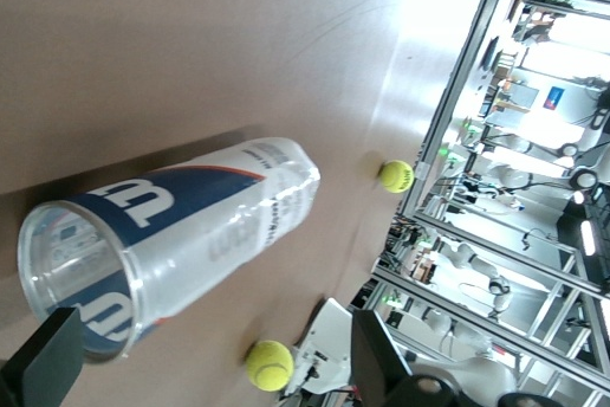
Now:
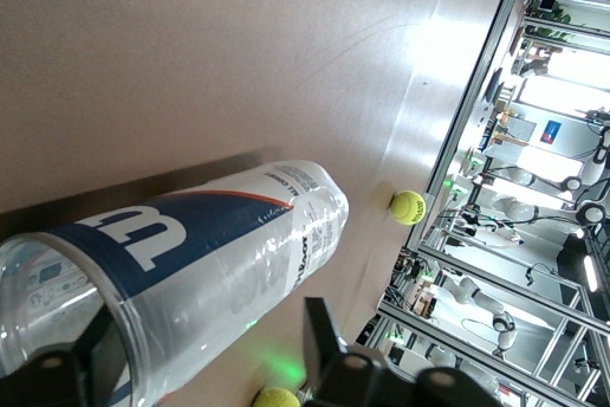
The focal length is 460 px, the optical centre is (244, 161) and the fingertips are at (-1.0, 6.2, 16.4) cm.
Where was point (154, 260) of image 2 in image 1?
[147, 220]
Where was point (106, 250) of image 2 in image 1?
[111, 212]
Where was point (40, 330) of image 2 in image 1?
[62, 277]
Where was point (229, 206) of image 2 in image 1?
[209, 178]
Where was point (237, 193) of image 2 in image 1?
[216, 167]
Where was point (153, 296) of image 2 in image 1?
[147, 246]
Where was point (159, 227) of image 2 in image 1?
[151, 195]
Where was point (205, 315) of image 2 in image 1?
[187, 261]
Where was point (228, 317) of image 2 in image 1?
[207, 264]
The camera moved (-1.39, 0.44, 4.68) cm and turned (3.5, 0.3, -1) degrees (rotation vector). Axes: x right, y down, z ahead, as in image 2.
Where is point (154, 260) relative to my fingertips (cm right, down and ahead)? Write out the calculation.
Same point in image 1: (147, 220)
Lens distortion: small
Corrected for the turn = (147, 220) rotated by (-3.5, -0.3, 1) degrees = (142, 247)
Shift in y = 247 - 260 = -13 px
Pixels from centre = 247 - 161 = 86 px
Depth = (focal length * move down - pixels from centre * move ahead) / shift = (460 * 0.44 - 86 * 4.68) / (-13) = (202.4 - 402.48) / (-13) = -200.08 / (-13) = 15.4 cm
Right of the camera = (x - centre x) * depth / focal length = (154 - 244) * 15.4 / 460 = -3.0 cm
Down from the camera = (y - centre y) * depth / focal length = (260 - 161) * 15.4 / 460 = 3.3 cm
Offset = (right, down, depth) - fingertips = (-3.0, 3.3, 15.4) - (-1.0, 6.2, 16.4) = (-2.0, -2.9, -1.0) cm
If I closed now, would that point be between the fingertips? no
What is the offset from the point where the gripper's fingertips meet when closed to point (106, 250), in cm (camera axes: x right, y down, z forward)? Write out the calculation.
Same point in image 1: (111, 212)
Lens distortion: small, but there's too little parallax to triangulate reliably
Depth by eye: about 15.0 cm
Right of the camera = (x - centre x) * depth / focal length = (106 - 244) * 15.0 / 460 = -4.5 cm
Down from the camera = (y - centre y) * depth / focal length = (250 - 161) * 15.0 / 460 = 2.9 cm
Offset = (right, down, depth) - fingertips = (-4.5, 2.9, 15.0) - (-1.0, 6.2, 16.4) = (-3.5, -3.3, -1.4) cm
If I closed now, would that point be between the fingertips? no
